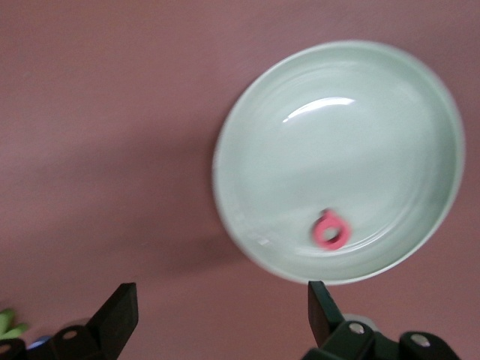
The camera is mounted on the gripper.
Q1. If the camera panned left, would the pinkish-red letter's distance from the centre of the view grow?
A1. yes

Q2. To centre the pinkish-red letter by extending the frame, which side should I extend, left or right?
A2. right

